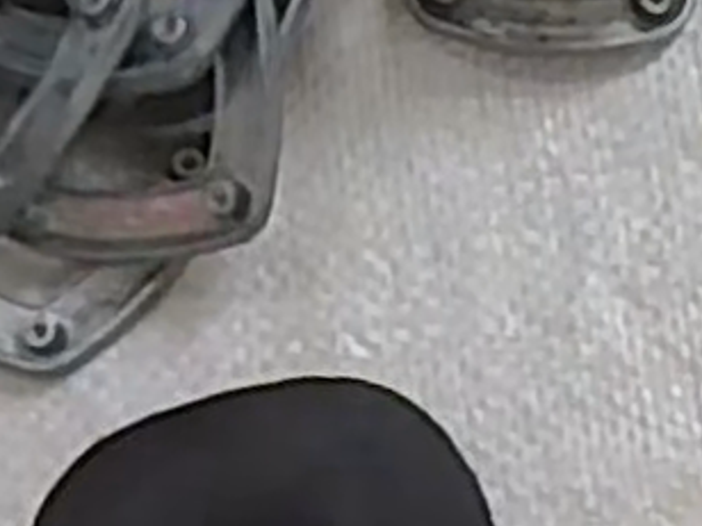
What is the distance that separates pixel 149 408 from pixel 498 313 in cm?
6.5

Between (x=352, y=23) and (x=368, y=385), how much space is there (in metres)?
0.069

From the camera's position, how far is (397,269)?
0.294 metres

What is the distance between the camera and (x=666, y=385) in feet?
0.924

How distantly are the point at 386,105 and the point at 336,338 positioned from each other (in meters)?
0.045

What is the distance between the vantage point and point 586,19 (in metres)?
0.291

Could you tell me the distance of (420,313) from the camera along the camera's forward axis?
11.48 inches

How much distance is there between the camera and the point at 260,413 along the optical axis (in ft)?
0.957

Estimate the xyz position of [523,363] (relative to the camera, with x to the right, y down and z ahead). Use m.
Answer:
(0.031, 0.018, 0.286)

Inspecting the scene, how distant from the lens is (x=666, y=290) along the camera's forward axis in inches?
11.24

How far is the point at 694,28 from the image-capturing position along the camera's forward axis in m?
0.294

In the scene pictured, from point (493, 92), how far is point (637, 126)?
1.08 inches

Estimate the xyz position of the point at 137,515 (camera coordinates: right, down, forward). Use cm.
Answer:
(-3.7, 4.5, 28.7)

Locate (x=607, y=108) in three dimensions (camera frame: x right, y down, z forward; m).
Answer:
(0.047, -0.029, 0.295)

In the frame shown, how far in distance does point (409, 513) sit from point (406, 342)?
1.23 inches

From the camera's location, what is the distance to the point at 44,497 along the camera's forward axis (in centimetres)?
29.1

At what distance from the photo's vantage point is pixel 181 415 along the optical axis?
29.4 cm

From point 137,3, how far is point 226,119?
0.078 ft
